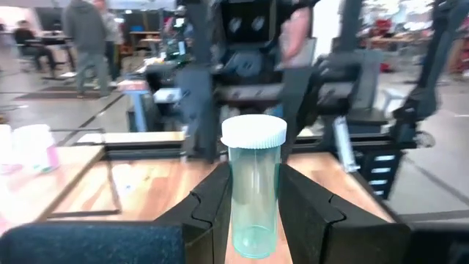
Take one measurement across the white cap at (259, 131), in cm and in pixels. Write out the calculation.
True span ≈ 2.7 cm
Edges: (222, 131), (286, 131)
Apparent span = 286 - 222 = 64 px
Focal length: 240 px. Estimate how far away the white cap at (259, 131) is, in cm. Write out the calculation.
Depth = focal length · true span / apparent span = 240 · 2.7 / 64 = 10.1 cm
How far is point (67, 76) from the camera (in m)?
4.81
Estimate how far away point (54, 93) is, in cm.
397.7
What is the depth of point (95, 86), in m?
3.93
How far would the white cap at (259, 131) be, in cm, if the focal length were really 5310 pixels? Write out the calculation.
Depth = focal length · true span / apparent span = 5310 · 2.7 / 64 = 224.0 cm
